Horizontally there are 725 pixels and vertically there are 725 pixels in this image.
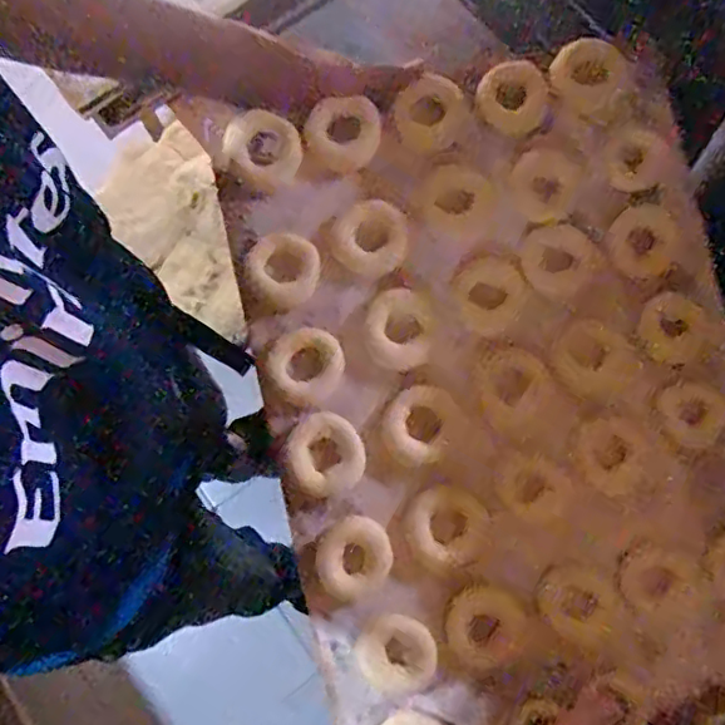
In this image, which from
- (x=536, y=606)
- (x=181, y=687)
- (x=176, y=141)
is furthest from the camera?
(x=176, y=141)

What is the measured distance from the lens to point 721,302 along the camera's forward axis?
2.168 ft

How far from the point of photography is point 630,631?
0.607 metres

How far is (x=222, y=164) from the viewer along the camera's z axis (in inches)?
24.23

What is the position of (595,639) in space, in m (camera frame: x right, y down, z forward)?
(0.197, 0.234, 0.604)

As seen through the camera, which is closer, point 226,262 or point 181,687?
point 181,687

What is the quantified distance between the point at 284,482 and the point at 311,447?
0.124 feet

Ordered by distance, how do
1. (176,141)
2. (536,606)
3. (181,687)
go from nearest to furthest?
1. (181,687)
2. (536,606)
3. (176,141)

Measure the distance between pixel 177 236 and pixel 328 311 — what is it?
1.038 metres

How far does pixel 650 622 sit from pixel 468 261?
0.348 metres

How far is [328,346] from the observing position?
0.613 m

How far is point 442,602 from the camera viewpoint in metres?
0.597

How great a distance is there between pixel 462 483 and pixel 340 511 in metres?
0.107

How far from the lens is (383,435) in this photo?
0.606 m

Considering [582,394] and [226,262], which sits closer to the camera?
[582,394]

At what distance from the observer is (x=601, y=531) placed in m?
0.624

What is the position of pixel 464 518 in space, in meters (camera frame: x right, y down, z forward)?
(0.087, 0.133, 0.607)

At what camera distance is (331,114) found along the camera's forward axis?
0.628 metres

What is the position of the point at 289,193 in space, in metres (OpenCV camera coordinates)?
(-0.064, -0.147, 0.622)

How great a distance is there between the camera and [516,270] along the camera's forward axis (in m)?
0.630

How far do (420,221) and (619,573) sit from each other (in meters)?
0.353

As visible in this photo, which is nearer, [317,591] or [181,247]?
[317,591]

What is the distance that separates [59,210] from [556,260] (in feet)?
1.346
